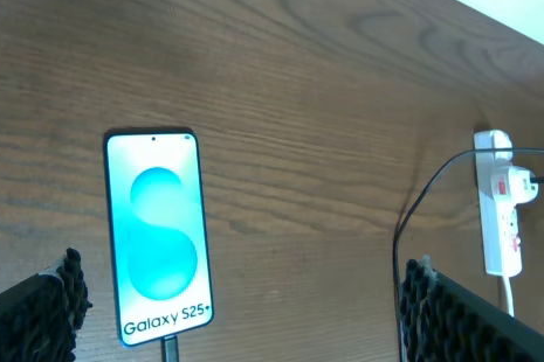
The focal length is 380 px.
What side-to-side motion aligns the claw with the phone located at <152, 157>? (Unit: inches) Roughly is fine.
It's 3 in to the left.
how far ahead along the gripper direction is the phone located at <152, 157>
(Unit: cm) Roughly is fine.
20 cm more.
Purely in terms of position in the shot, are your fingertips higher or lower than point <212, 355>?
In the shot, the fingertips appear higher than point <212, 355>.
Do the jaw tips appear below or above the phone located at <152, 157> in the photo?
The jaw tips appear below the phone located at <152, 157> in the photo.
